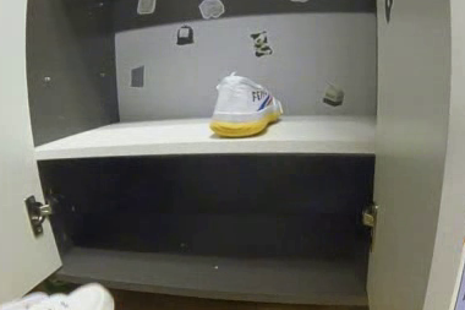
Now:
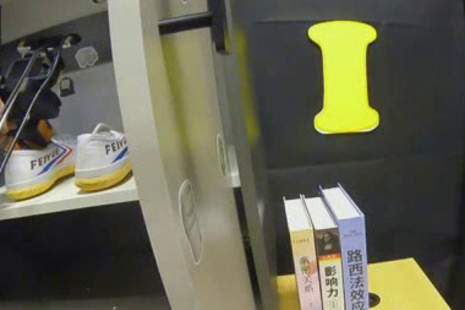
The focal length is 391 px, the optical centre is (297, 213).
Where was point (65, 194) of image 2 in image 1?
[194, 137]
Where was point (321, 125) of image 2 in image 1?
hidden
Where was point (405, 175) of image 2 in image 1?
out of view
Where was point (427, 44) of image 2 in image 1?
out of view
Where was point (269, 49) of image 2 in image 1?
hidden
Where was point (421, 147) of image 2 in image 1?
out of view
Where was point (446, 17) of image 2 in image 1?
out of view
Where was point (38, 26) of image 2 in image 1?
out of view
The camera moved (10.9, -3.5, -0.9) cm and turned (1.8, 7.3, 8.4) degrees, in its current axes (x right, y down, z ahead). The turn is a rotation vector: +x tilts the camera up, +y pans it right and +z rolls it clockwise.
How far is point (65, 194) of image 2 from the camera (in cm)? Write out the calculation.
In image 1: (194, 137)
Lens distortion: too large to triangulate
Estimated depth ≈ 43.7 cm
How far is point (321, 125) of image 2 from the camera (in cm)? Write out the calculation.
In image 1: hidden, so can't triangulate
Estimated depth ≈ 84.1 cm
